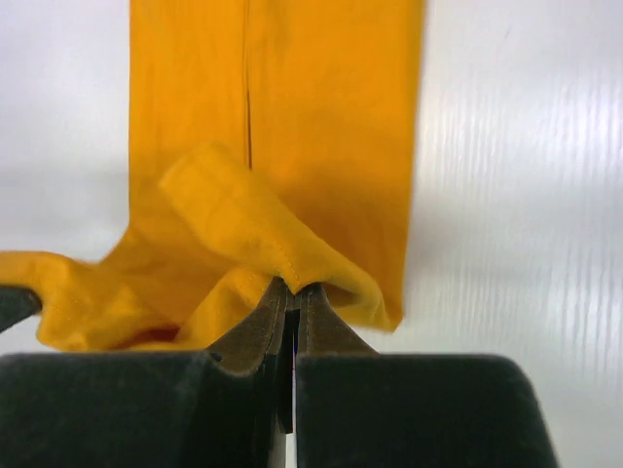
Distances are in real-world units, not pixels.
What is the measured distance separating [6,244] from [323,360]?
0.460 meters

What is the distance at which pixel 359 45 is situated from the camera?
0.719 ft

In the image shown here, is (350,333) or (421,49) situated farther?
(421,49)

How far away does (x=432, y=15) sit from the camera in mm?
205

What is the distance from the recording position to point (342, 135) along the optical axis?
9.07 inches

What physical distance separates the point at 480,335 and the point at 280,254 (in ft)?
0.480

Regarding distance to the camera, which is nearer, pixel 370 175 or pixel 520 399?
pixel 520 399

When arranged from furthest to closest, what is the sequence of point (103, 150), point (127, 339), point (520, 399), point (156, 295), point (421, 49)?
point (103, 150), point (156, 295), point (421, 49), point (127, 339), point (520, 399)

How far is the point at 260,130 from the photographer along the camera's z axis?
249 mm

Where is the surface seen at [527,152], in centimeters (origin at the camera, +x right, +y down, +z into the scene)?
(11.0, -4.3, 19.6)

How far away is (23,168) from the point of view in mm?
351

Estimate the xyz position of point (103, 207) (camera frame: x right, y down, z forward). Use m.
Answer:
(-0.176, -0.024, 0.316)

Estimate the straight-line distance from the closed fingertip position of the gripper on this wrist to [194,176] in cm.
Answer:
6.5

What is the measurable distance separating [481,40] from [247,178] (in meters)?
0.144

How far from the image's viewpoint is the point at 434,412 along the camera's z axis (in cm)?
3.0

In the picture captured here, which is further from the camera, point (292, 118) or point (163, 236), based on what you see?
point (163, 236)

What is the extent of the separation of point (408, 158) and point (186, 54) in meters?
0.171

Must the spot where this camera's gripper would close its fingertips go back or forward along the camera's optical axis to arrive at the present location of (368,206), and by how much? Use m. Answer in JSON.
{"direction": "forward", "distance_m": 0.080}

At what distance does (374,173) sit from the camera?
0.226m

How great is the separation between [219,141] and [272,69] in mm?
60

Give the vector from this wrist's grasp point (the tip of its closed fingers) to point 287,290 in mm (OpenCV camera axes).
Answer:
(-3, -2, -25)

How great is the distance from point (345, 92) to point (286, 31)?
0.054 metres

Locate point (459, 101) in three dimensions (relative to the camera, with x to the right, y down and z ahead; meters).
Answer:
(0.079, -0.072, 0.205)

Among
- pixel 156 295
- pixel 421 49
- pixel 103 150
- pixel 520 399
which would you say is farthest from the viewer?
pixel 103 150

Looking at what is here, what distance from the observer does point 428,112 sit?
21.2 centimetres

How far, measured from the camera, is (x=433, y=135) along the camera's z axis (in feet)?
0.696

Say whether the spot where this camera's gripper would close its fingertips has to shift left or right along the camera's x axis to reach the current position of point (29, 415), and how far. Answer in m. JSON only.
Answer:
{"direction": "left", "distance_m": 0.017}
